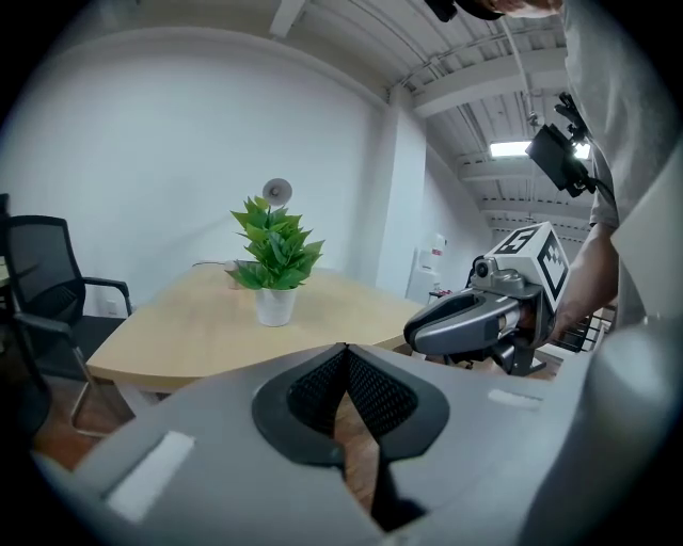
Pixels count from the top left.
Operator: Checking: how far is pixel (288, 274) from my camera right now (millimeters)? Digits only.
Robot: 323
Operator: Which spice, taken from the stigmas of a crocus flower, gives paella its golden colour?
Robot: Saffron
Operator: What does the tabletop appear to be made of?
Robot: It appears to be made of light-coloured wood or a wood-look laminate.
Operator: In this picture, how far from the camera is the small white pot at (275, 307) (millimeters)? Digits only.
Robot: 333
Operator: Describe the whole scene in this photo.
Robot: A gripper with dark, textured fingers points toward a light wooden table holding a leafy green plant in a white pot. A black chair sits to the left, and on the right a person is holding another gripper device with black-and-white square markers on it. The room has white walls and a high ceiling with exposed beams.
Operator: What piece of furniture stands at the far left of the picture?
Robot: A black office chair
